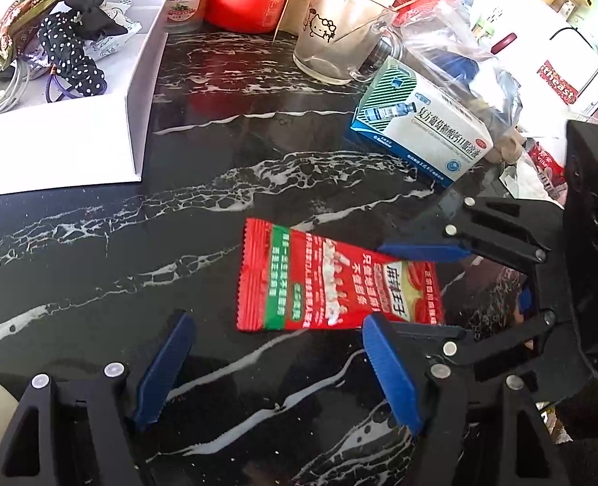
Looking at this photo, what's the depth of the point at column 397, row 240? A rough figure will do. 20 centimetres
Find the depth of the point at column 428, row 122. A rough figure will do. 24 centimetres
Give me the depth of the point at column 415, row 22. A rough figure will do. 28 centimetres
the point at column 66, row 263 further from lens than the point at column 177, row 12 no
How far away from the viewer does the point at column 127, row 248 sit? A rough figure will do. 14 centimetres
